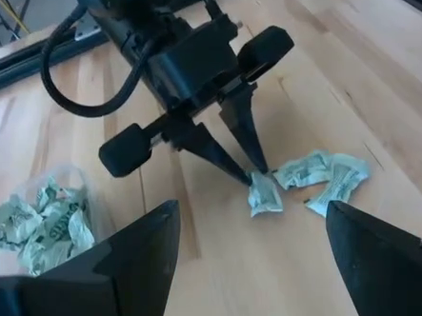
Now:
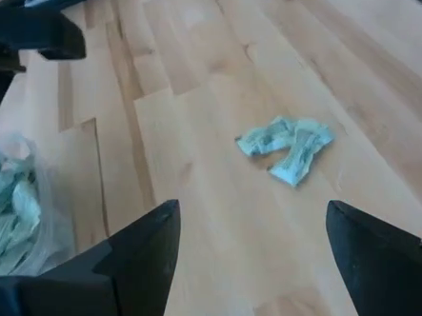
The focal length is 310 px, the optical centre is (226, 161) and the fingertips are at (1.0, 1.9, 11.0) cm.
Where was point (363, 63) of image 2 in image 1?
[400, 98]
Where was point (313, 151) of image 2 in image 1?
[351, 188]
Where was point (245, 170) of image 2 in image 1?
[282, 203]
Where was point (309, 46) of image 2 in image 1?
[344, 79]
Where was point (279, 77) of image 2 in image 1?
[315, 110]
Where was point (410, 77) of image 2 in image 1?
out of view
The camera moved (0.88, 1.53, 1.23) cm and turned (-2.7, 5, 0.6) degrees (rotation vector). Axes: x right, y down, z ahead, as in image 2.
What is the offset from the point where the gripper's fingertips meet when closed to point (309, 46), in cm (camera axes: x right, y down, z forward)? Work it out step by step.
In image 1: (344, 79)
Lens distortion: small
Corrected for the turn = (344, 79) rotated by (2.7, -5, -0.6) degrees = (314, 65)
Disparity in y = 65 - 46 = 19 px
Pixels from centre = 65 - 161 = -96 px
Depth = (focal length * move down - pixels from centre * move ahead) / disparity = (310 * 1.53 - (-96) * 1.23) / 19 = (474.3 - (-118.08)) / 19 = 592.38 / 19 = 31.2 cm
Right of the camera = (x - centre x) * depth / focal length = (309 - 226) * 31.2 / 310 = 8.4 cm
Down from the camera = (y - centre y) * depth / focal length = (46 - 161) * 31.2 / 310 = -11.6 cm
From the fingertips = (right, down, depth) - fingertips = (8.4, -11.6, 31.2) - (1.0, 1.9, 11.0) = (7.4, -13.5, 20.2) cm
Between the fingers? no
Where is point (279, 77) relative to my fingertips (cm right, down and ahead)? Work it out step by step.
In image 1: (315, 110)
Lens distortion: small
Corrected for the turn = (315, 110) rotated by (2.7, -5, -0.6) degrees = (286, 95)
Disparity in y = 95 - 77 = 18 px
Pixels from centre = 95 - 161 = -66 px
Depth = (focal length * move down - pixels from centre * move ahead) / disparity = (310 * 1.53 - (-66) * 1.23) / 18 = (474.3 - (-81.18)) / 18 = 555.48 / 18 = 30.9 cm
Right of the camera = (x - centre x) * depth / focal length = (279 - 226) * 30.9 / 310 = 5.3 cm
Down from the camera = (y - centre y) * depth / focal length = (77 - 161) * 30.9 / 310 = -8.4 cm
From the fingertips = (right, down, depth) - fingertips = (5.3, -8.4, 30.9) - (1.0, 1.9, 11.0) = (4.3, -10.3, 19.9) cm
Between the fingers? no
